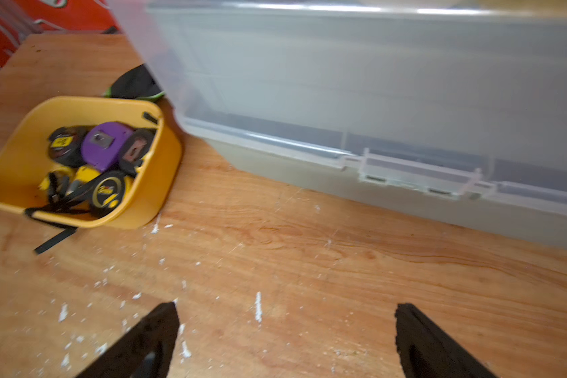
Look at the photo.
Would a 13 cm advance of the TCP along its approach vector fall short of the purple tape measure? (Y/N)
Y
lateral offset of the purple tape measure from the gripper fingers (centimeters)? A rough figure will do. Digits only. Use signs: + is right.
-28
